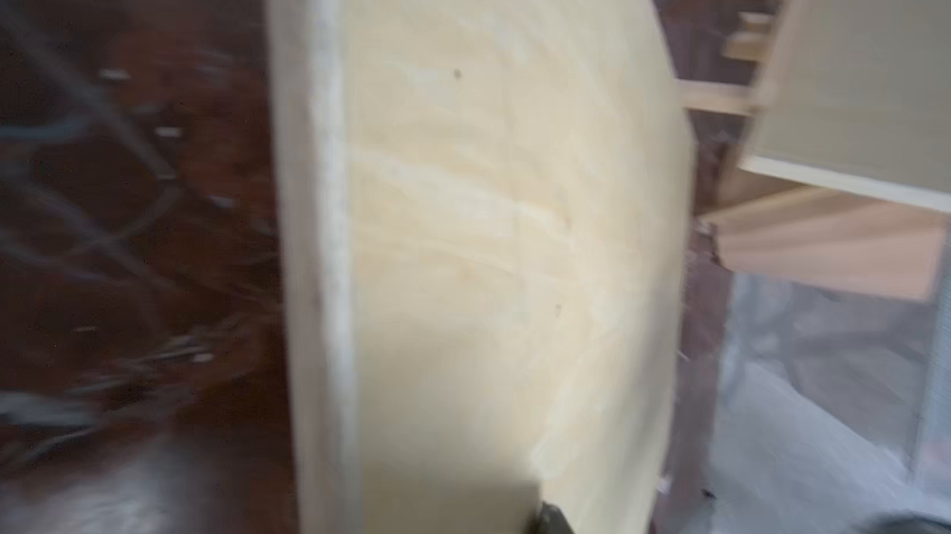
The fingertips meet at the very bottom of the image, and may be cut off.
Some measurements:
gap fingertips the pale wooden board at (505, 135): 8 centimetres.
